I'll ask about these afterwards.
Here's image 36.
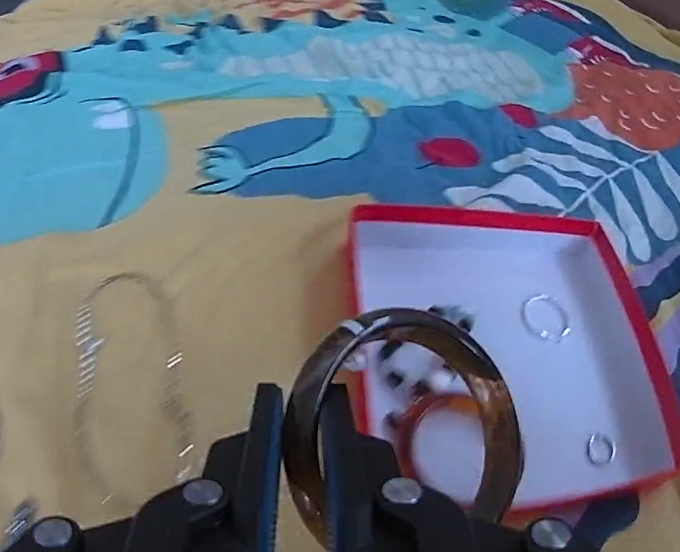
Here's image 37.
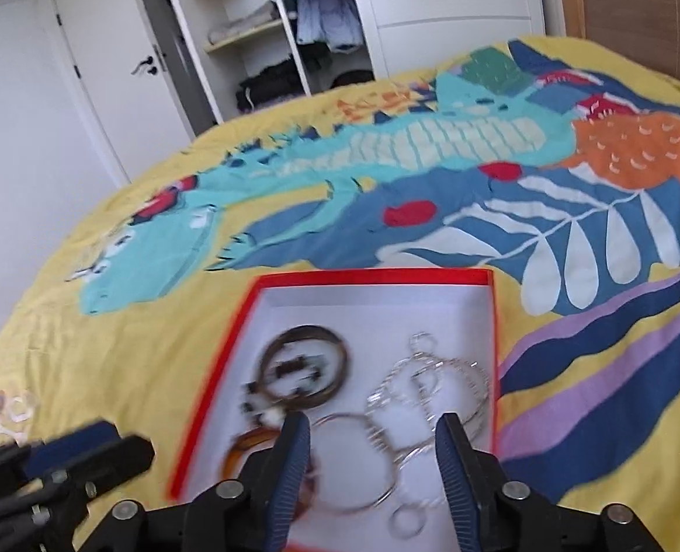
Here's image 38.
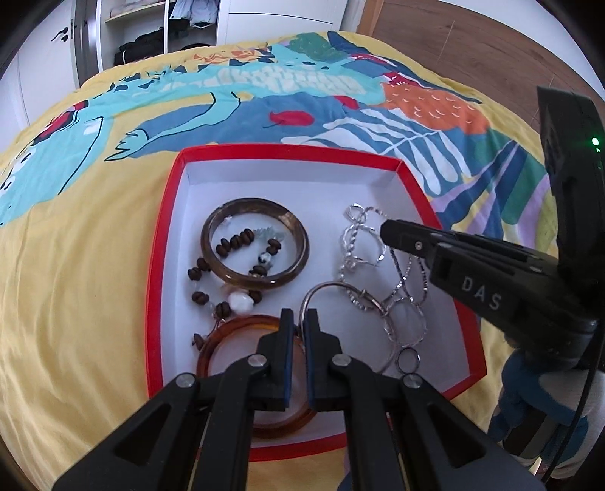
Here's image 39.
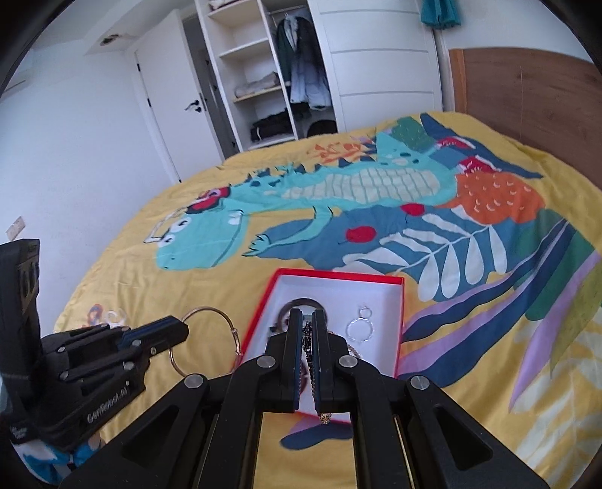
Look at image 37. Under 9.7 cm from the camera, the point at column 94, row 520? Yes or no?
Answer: No
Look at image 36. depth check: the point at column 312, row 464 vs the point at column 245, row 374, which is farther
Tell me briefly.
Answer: The point at column 245, row 374, by depth.
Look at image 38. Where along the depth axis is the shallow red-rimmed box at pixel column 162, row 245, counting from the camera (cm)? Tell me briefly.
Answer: 12.3 cm, roughly.
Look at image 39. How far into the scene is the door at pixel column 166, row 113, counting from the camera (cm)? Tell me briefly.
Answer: 156.8 cm.
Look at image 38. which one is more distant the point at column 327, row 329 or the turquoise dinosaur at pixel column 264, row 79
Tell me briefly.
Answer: The turquoise dinosaur at pixel column 264, row 79.
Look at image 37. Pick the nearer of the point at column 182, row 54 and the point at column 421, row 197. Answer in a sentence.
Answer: The closer one is the point at column 421, row 197.
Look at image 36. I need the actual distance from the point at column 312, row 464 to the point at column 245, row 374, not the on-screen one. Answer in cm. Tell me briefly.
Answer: Just about 18.4 cm.
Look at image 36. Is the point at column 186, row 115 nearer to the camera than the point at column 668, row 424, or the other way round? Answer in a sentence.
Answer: The point at column 668, row 424 is in front.
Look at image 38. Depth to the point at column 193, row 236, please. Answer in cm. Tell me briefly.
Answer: 15.6 cm.
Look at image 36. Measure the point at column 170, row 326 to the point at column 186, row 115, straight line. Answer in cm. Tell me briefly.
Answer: 27.1 cm or so.
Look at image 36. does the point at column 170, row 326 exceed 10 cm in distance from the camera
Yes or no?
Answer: Yes
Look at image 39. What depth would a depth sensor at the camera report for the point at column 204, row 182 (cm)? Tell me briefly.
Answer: 99.7 cm from the camera.
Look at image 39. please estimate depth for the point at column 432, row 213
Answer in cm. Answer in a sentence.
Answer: It's about 44.6 cm away.
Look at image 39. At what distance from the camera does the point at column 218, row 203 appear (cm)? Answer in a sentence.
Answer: I'd estimate 72.9 cm.
